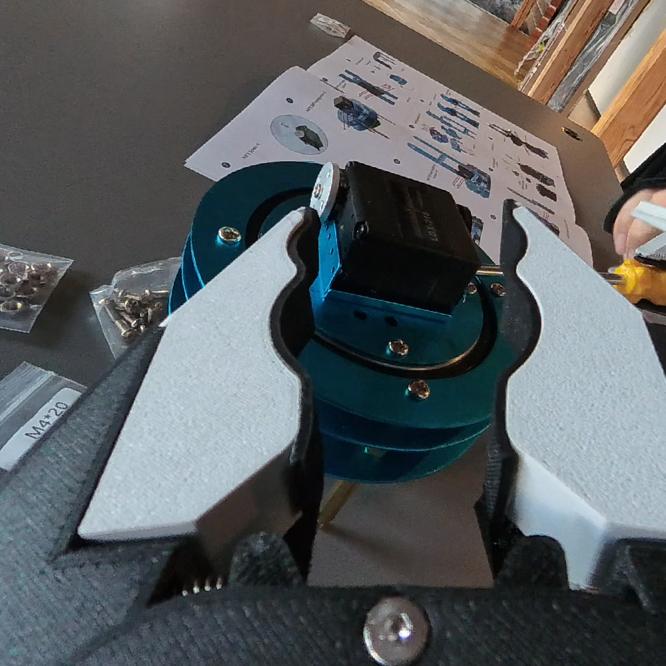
1. So how far away from us is the point at column 533, row 473 in this picture, in centimetres?
6.9 centimeters.
2. Estimate how far from the lens the black servo at column 396, row 241 is. Answer in centimetres.
14.8 centimeters.
3. Okay, the point at column 40, row 379 versus the point at column 75, row 232: which one's closer to the camera?
The point at column 40, row 379.
4. In this picture, how far from the camera is the point at column 402, row 551, in centimetres?
20.3 centimeters.
5. Is the point at column 150, row 251 further away from the camera than the point at column 341, row 198? Return a boolean.
True
6. How much distance lies between the point at column 461, row 370 and the black servo at column 396, row 241, point to point, in centimetres?
4.5 centimeters.
